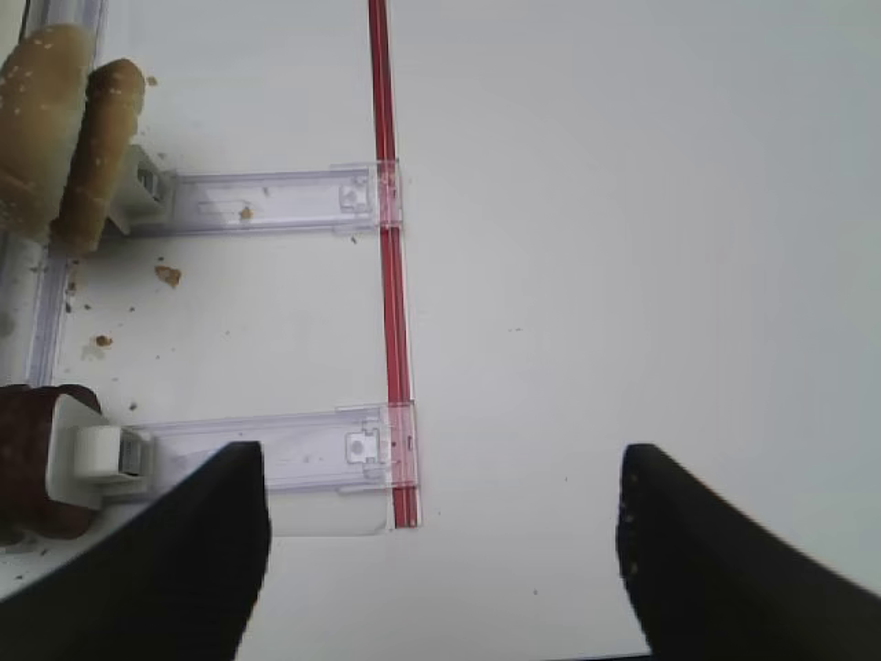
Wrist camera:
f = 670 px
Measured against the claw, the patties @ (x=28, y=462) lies left.
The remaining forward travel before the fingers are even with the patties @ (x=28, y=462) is 11 cm.
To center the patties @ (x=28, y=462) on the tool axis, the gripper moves 15 cm to the left and 7 cm down.
